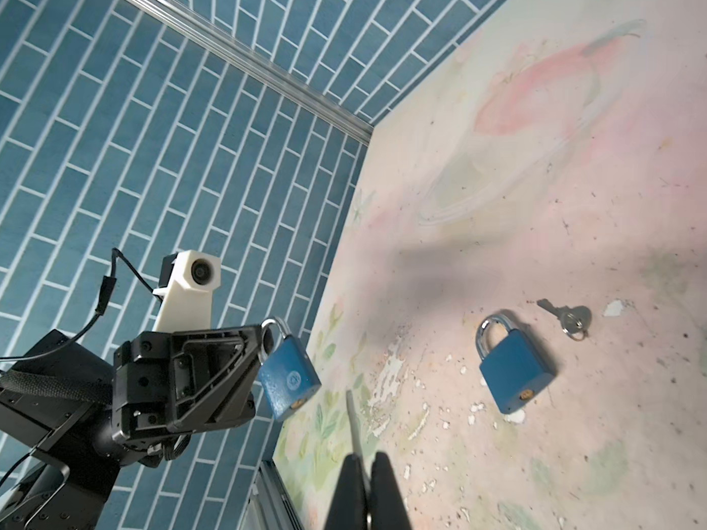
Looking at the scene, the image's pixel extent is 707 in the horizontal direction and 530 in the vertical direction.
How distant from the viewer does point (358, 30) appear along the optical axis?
0.606 metres

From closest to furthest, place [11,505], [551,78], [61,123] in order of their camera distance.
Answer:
[11,505] < [551,78] < [61,123]

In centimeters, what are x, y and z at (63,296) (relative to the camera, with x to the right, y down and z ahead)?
(-49.3, 5.0, 59.4)

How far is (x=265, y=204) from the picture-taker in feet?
2.452

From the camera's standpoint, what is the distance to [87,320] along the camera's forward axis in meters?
0.605

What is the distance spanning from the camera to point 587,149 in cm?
26.9

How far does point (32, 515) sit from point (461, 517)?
0.315 metres

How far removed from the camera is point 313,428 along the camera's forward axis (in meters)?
0.537

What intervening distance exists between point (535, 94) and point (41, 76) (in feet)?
2.541

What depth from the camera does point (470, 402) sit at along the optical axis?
0.928ft

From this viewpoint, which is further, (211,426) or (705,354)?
(211,426)

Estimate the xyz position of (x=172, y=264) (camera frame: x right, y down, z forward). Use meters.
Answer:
(-0.149, 0.000, 0.287)

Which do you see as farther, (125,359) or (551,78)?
(551,78)

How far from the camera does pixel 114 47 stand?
0.657m

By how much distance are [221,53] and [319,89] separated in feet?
0.680

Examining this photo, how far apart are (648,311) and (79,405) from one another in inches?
15.26

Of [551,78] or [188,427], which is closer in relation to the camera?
[188,427]

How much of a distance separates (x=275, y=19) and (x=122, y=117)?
1.077ft

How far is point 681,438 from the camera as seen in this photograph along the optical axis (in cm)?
16.1

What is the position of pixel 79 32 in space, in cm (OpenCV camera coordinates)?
(-48.7, -38.7, 63.7)

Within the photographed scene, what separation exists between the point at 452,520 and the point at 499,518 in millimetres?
46

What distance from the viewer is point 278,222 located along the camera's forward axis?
756mm

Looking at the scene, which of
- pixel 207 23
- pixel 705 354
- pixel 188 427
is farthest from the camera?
pixel 207 23
